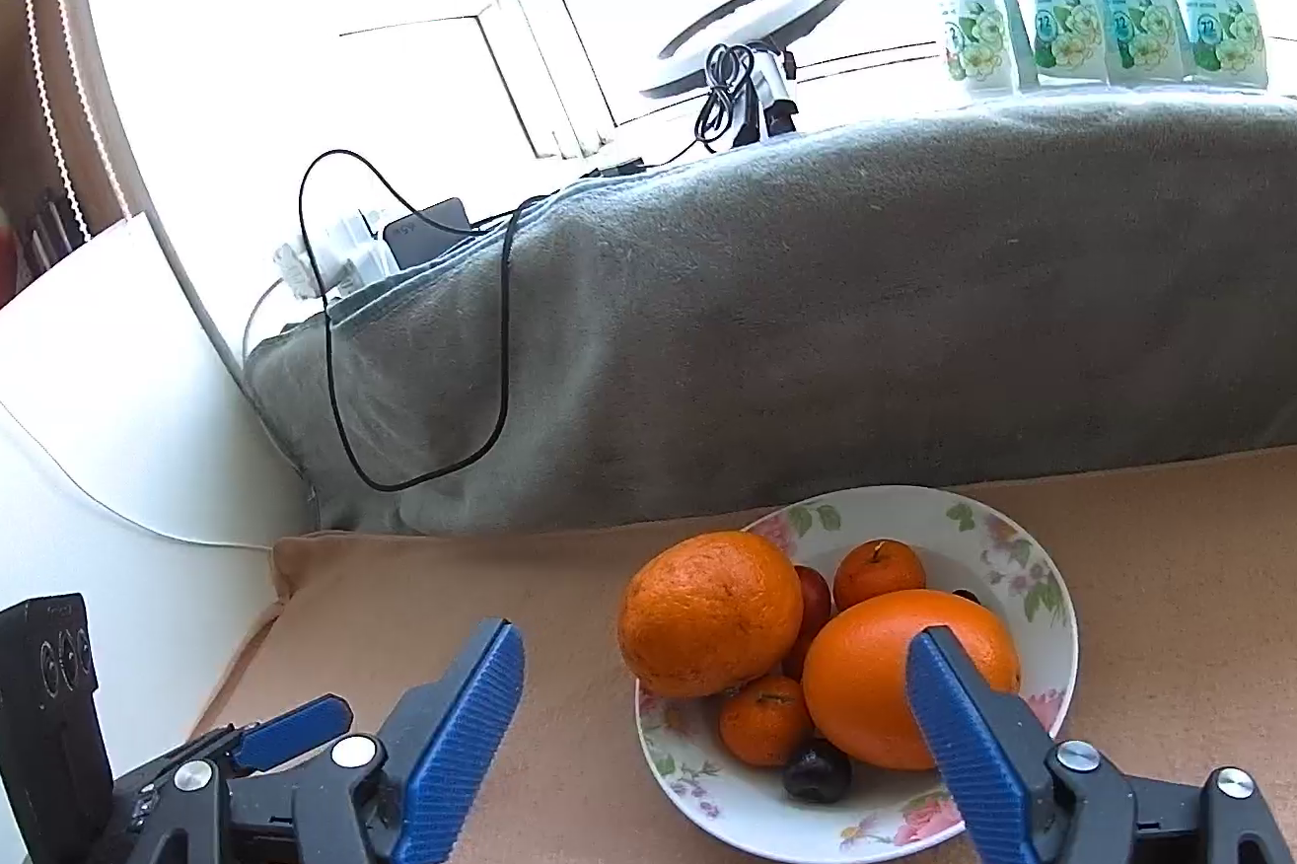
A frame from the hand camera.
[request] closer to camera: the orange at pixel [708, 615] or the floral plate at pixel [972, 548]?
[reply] orange
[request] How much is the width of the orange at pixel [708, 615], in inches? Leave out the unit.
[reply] 3
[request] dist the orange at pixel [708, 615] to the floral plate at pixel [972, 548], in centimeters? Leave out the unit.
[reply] 13
